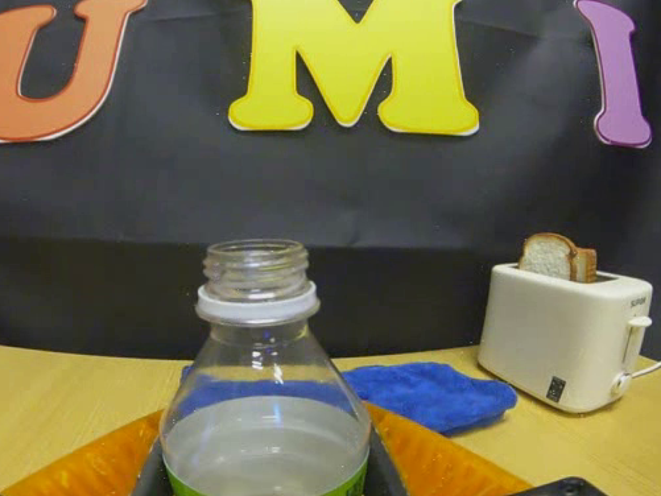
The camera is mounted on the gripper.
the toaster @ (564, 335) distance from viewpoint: 38.2 centimetres
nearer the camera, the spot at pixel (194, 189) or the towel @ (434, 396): the towel @ (434, 396)
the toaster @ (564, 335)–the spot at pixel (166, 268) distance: 45.3 centimetres
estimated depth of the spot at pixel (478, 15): 52.8 centimetres
